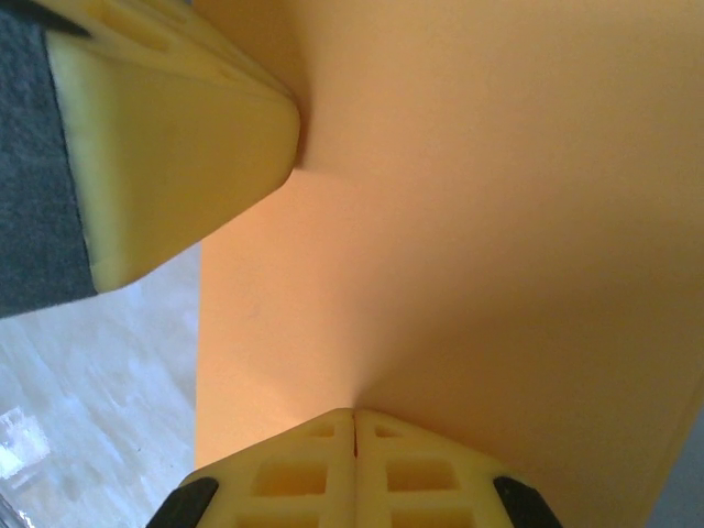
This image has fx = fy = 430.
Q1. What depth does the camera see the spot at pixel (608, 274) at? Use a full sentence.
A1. The range from the camera to the spot at pixel (608, 274) is 0.061 m.

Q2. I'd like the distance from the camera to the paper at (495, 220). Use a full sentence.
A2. The image puts the paper at (495, 220) at a depth of 0.068 m.

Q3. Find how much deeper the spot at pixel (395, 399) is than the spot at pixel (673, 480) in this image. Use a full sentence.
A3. The depth of the spot at pixel (395, 399) exceeds that of the spot at pixel (673, 480) by 0.021 m.

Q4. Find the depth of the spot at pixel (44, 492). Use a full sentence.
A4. In camera coordinates, the spot at pixel (44, 492) has a depth of 0.199 m.

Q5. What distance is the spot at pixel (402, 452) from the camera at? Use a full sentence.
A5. The range from the camera to the spot at pixel (402, 452) is 0.072 m.

